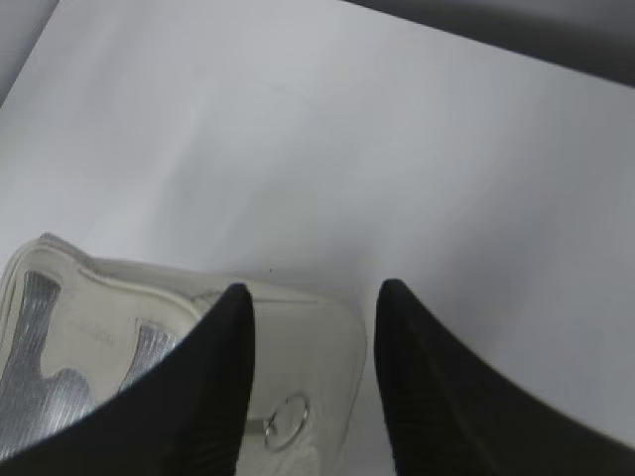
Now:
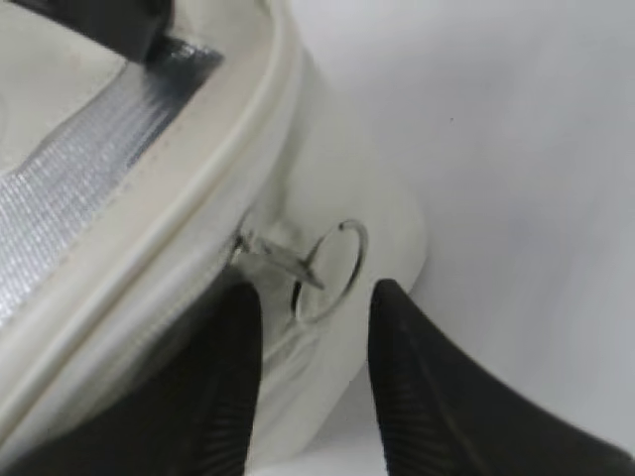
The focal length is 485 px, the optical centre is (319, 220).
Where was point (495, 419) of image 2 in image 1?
on the gripper
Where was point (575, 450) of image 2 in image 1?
on the gripper
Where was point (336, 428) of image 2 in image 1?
out of view
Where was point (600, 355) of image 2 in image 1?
out of view
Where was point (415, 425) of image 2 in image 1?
on the gripper
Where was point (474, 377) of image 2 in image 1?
on the gripper
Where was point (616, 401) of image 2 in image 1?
out of view
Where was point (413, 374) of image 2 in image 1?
on the gripper
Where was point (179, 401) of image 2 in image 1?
on the gripper
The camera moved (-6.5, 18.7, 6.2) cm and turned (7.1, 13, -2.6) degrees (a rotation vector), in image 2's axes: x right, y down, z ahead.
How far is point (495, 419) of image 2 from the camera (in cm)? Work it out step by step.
Same point in image 1: it moves with the camera, so can't triangulate
Depth ≈ 6.6 cm
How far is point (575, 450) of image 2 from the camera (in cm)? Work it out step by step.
Same point in image 1: it moves with the camera, so can't triangulate
Depth ≈ 5.8 cm
